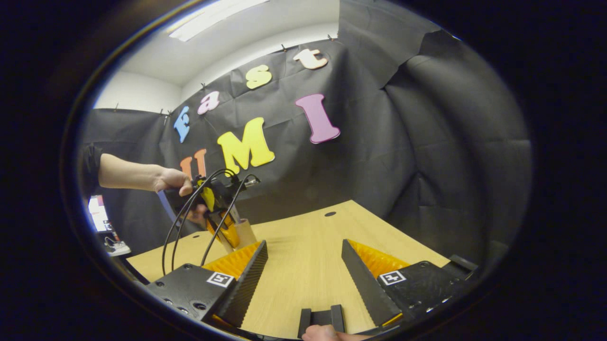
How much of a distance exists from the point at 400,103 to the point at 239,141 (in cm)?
97.7

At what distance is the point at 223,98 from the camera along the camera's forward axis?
953 mm

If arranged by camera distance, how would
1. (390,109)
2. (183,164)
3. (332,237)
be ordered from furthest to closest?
(183,164) → (390,109) → (332,237)

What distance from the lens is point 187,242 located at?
0.648 metres

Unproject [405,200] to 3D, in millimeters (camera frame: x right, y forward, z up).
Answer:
(527, 659, -153)

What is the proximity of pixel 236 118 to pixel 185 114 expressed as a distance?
0.789 m

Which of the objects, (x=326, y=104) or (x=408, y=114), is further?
(x=326, y=104)

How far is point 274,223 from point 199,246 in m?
0.447

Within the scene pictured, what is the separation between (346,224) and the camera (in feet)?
1.611

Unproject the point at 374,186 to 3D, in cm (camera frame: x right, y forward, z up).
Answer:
(35.3, 70.8, -6.9)

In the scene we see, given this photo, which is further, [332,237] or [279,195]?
[279,195]

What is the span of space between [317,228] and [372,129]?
599 mm

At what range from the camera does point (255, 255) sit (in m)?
0.118

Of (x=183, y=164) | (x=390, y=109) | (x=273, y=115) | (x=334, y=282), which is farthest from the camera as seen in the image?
(x=183, y=164)

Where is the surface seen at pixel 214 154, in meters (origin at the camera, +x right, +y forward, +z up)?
(-0.636, 0.932, 0.162)

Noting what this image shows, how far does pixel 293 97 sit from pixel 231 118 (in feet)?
1.543

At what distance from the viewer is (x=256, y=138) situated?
0.862m

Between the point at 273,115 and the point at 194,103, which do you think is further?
the point at 194,103

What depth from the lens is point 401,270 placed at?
65 millimetres

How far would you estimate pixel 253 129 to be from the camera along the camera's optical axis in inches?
34.33

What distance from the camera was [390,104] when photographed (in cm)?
64.9

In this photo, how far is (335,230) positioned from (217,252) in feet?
1.483

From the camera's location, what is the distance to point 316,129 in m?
0.751
